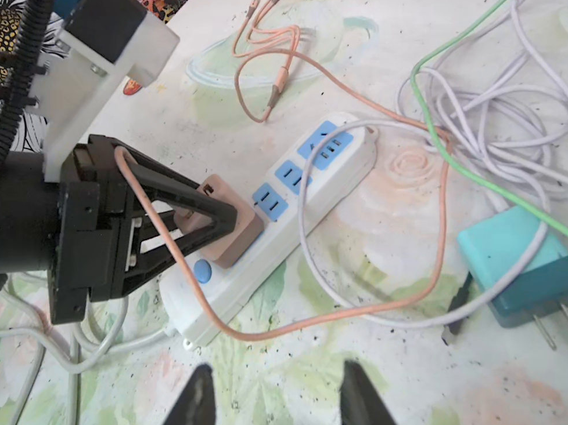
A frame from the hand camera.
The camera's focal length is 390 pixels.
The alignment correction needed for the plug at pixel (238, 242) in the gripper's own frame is 2.2 centimeters left and 7.4 centimeters down.
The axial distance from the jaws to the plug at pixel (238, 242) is 14.7 centimeters.
